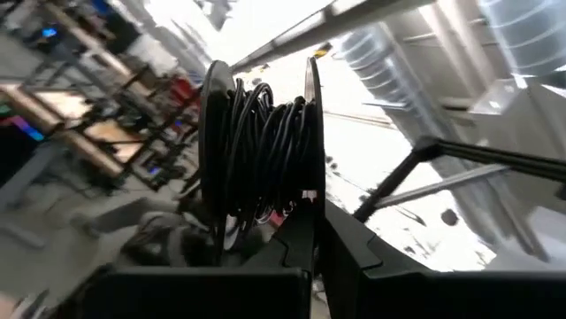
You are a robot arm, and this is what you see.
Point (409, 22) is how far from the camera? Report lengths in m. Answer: The camera is 2.400 m from point (409, 22).
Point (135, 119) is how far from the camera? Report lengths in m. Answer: The camera is 2.965 m from point (135, 119).
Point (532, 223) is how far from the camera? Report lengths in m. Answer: The camera is 3.020 m from point (532, 223).
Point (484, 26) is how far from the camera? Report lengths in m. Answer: The camera is 1.971 m from point (484, 26).
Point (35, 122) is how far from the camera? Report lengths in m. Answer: The camera is 1.671 m from point (35, 122).
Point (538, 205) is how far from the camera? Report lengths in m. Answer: The camera is 3.055 m from point (538, 205).
